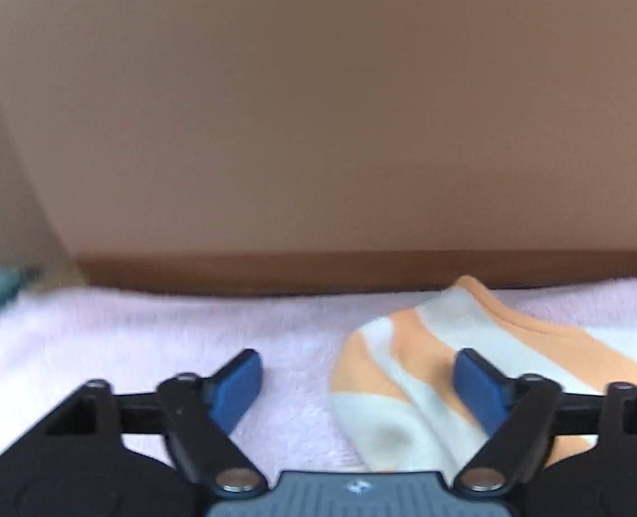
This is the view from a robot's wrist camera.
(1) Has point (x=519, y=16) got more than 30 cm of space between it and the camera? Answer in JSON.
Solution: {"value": false}
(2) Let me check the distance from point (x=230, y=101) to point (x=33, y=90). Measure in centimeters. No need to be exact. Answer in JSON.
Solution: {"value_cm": 11}
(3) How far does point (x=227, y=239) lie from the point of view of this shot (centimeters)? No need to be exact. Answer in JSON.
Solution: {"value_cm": 22}
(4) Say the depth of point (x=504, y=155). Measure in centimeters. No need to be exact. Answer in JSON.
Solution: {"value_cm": 17}
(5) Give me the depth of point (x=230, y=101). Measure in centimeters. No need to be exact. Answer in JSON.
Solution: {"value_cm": 17}
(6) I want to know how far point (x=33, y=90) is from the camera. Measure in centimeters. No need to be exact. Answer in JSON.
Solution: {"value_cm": 17}
